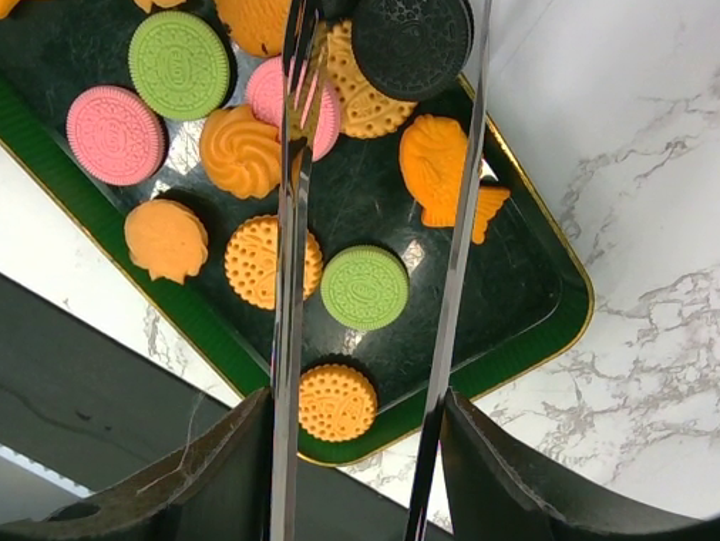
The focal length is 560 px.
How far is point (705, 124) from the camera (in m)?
0.242
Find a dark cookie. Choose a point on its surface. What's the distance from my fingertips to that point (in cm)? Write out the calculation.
Where the fingertips would meet: at (354, 405), depth ≈ 14.9 cm
Dark cookie: at (413, 30), depth ≈ 20.5 cm
Forward = object depth - fingertip depth = 20.5 - 14.9 = 5.6 cm
Right of the fingertips ≈ 2.1 cm
Down from the fingertips ≈ -13.1 cm
Total distance = √(forward² + right² + down²) = √(5.6² + 2.1² + (-13.1)²) = 14.4 cm
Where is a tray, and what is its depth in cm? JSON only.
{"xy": [17, 70], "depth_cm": 25.6}
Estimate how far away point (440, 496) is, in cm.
35.1
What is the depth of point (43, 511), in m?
0.384
